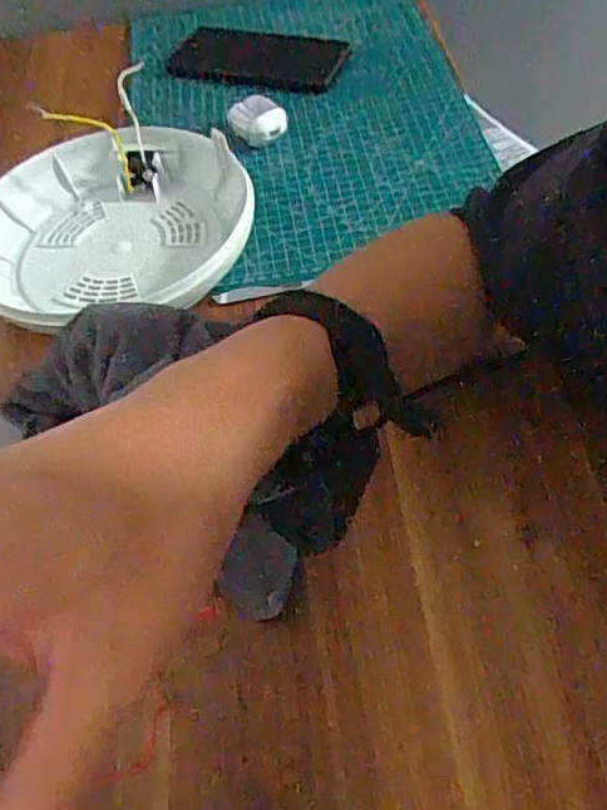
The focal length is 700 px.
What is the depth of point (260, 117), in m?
0.562
